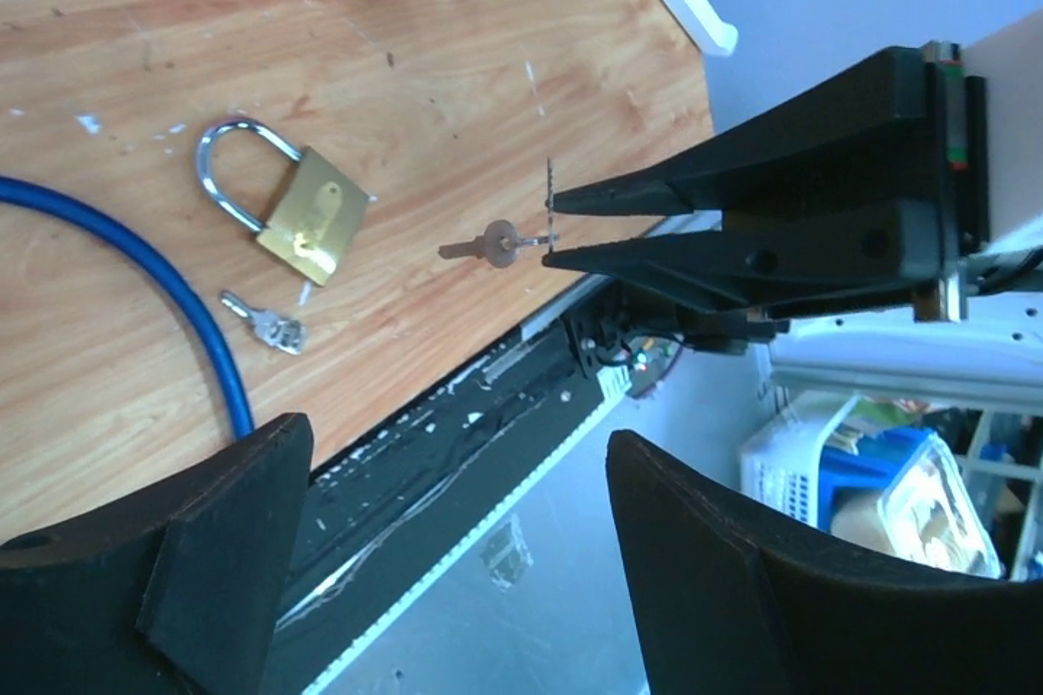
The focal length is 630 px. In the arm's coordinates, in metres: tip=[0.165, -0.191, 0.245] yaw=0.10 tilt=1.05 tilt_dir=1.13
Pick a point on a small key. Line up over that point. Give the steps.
Small key: at (278, 332)
Where the gripper would land: (154, 371)
Gap right in the image ≈ 0.067 m
Gap up in the image ≈ 0.021 m
Image right, in the arm's axes = (cos(yaw), sin(yaw)) = (cos(0.10), sin(0.10)) = (0.995, 0.100)
Image up, in the arm's axes = (-sin(yaw), cos(yaw)) = (-0.100, 0.995)
Move = gap right × image right + gap up × image up = 0.067 × (0.995, 0.100) + 0.021 × (-0.100, 0.995) = (0.065, 0.028) m
Target = tip + move = (0.165, -0.191) + (0.065, 0.028) = (0.230, -0.163) m
Distance to move = √(0.065² + 0.028²) = 0.071 m
Lined up already (within 0.02 m)? 0.071 ≥ 0.02, so no
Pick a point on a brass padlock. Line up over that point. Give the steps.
Brass padlock: at (313, 225)
Where the gripper would land: (154, 371)
Gap right in the image ≈ 0.083 m
Gap up in the image ≈ 0.084 m
Image right, in the arm's axes = (cos(yaw), sin(yaw)) = (cos(0.10), sin(0.10)) = (0.995, 0.100)
Image up, in the arm's axes = (-sin(yaw), cos(yaw)) = (-0.100, 0.995)
Move = gap right × image right + gap up × image up = 0.083 × (0.995, 0.100) + 0.084 × (-0.100, 0.995) = (0.074, 0.092) m
Target = tip + move = (0.165, -0.191) + (0.074, 0.092) = (0.239, -0.099) m
Distance to move = √(0.074² + 0.092²) = 0.118 m
Lined up already (within 0.02 m)? 0.118 ≥ 0.02, so no
